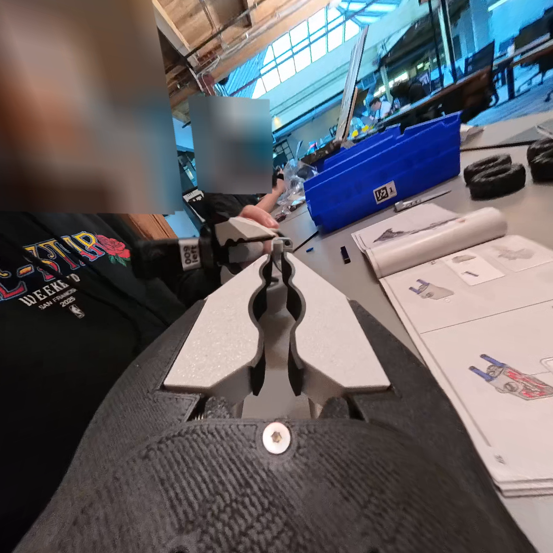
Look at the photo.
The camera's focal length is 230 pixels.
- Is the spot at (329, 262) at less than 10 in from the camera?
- Nope
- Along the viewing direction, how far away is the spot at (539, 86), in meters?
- 4.046 m
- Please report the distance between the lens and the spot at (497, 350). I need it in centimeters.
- 14.9 cm
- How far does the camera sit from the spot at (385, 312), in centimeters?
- 22.5 cm
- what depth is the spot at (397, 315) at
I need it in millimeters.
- 215 mm
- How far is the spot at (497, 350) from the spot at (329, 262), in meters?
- 0.248 m
